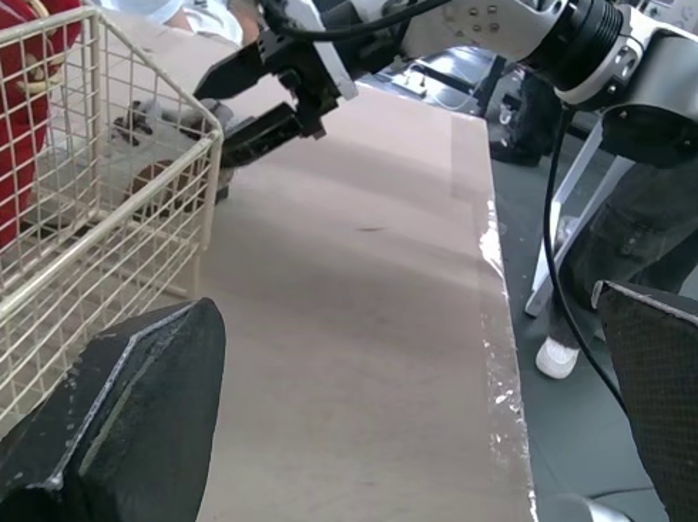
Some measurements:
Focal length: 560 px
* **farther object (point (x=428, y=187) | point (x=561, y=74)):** point (x=428, y=187)
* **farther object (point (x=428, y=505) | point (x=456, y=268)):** point (x=456, y=268)
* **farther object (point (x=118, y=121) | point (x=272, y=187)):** point (x=272, y=187)
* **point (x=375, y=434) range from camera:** 0.283 metres
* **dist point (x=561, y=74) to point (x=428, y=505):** 0.265 metres
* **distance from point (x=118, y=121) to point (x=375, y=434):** 0.250 metres
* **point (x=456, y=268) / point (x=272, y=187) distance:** 0.157 metres
